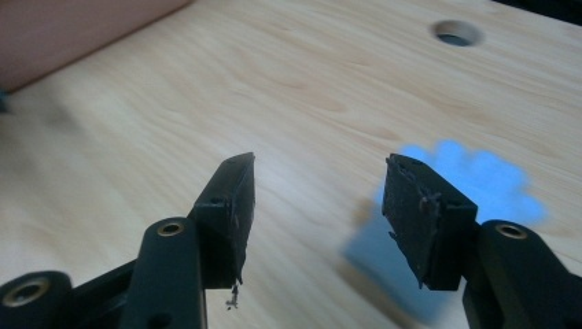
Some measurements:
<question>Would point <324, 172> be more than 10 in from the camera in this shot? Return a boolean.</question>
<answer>false</answer>
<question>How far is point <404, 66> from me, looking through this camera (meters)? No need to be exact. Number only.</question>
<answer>0.28</answer>
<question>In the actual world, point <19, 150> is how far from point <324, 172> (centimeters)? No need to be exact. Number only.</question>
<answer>24</answer>
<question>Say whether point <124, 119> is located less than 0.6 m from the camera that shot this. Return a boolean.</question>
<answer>true</answer>
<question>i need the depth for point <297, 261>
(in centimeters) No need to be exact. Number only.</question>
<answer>18</answer>
